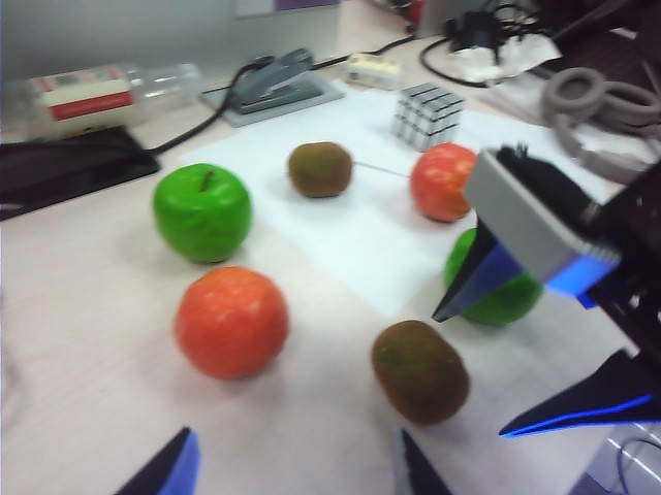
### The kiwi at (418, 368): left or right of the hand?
right

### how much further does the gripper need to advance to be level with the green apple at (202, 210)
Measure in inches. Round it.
10

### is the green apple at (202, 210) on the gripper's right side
No

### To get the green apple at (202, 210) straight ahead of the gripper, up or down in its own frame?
down

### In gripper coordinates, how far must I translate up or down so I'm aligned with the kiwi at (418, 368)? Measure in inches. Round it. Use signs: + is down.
5

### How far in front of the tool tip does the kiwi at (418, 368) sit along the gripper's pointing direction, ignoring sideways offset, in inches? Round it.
6

